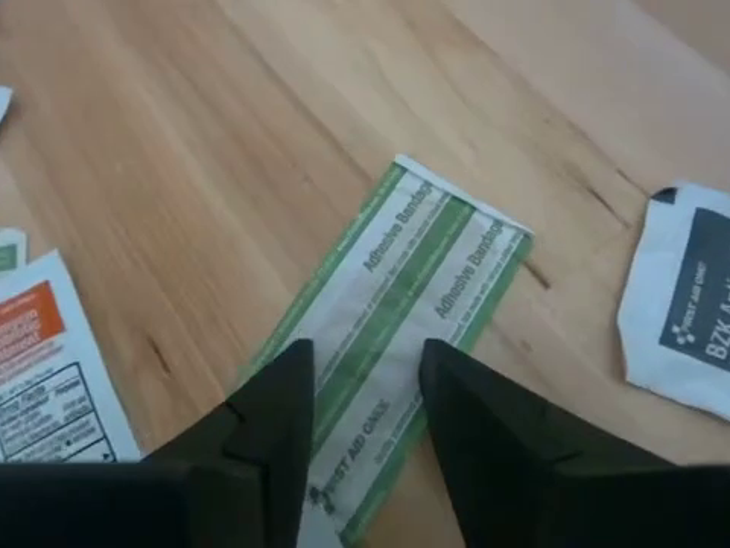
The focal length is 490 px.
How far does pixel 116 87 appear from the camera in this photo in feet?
0.28

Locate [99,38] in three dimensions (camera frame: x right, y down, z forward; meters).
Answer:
(-0.050, -0.044, 0.089)

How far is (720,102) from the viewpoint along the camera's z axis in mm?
93

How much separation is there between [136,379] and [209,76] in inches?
2.17

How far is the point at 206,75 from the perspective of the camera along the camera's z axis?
88 mm

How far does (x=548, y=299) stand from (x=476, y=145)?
0.03m

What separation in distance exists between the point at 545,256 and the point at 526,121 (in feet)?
0.08

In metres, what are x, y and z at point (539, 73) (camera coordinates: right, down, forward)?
(0.031, -0.036, 0.092)

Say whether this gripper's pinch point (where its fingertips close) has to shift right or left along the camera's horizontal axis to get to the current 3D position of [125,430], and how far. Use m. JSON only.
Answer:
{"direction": "left", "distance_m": 0.035}

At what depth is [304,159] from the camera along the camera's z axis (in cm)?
8.5

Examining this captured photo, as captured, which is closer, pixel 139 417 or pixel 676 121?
pixel 139 417

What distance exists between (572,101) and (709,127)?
0.02 meters

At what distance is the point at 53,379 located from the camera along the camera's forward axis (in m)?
0.07

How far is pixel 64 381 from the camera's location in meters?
0.07

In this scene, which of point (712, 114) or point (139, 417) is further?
point (712, 114)

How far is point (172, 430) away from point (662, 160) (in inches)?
3.59

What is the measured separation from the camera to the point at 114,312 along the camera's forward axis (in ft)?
0.24

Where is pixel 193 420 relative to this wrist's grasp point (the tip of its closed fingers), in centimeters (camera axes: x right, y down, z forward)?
(-2.6, 0.2, -4.1)

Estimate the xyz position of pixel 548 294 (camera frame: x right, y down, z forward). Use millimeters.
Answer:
(29, 3, 81)

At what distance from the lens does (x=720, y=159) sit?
0.09 meters

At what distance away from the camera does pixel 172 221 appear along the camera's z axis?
0.08m

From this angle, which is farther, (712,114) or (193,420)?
(712,114)

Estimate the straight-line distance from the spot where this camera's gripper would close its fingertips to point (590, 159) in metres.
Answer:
0.06

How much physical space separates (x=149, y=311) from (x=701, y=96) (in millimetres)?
102
